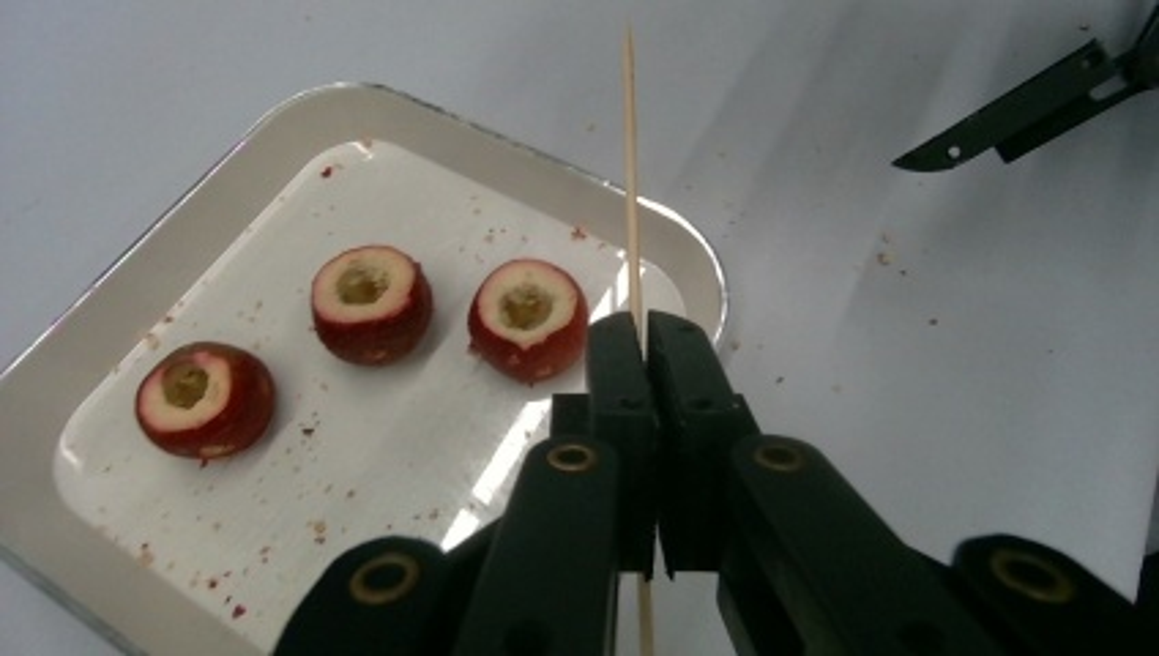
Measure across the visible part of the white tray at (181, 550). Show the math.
Physical size ≈ 15.1 cm
Edges: (80, 614), (540, 154)
Size in pixels = √((540 − 80)² + (614 − 154)²) = 651 px
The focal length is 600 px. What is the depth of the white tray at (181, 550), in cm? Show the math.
Distance from the camera = focal length × physical size ÷ size in pixels = 600 × 15.1 ÷ 651 = 13.9 cm
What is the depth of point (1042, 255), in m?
0.177
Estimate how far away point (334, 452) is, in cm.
15.2
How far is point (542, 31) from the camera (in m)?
0.221
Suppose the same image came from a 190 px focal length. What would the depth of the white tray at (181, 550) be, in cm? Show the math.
Distance from the camera = focal length × physical size ÷ size in pixels = 190 × 15.1 ÷ 651 = 4.4 cm
